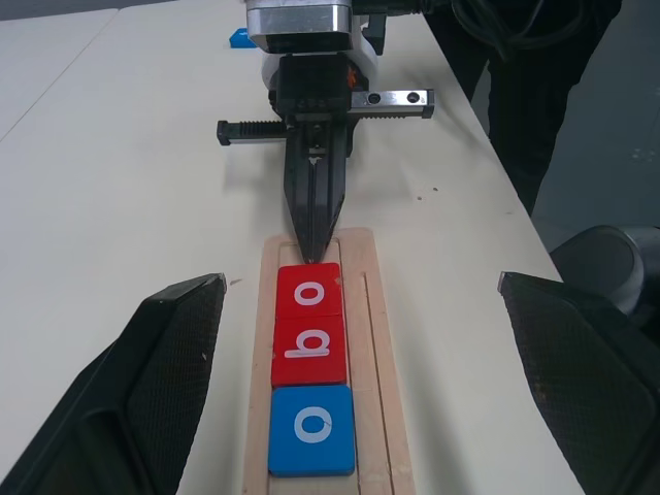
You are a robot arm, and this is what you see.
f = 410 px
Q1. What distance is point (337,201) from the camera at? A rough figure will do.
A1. Around 23 cm.

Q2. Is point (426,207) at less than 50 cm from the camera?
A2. yes

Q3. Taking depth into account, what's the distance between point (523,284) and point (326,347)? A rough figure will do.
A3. I'd say 10 cm.

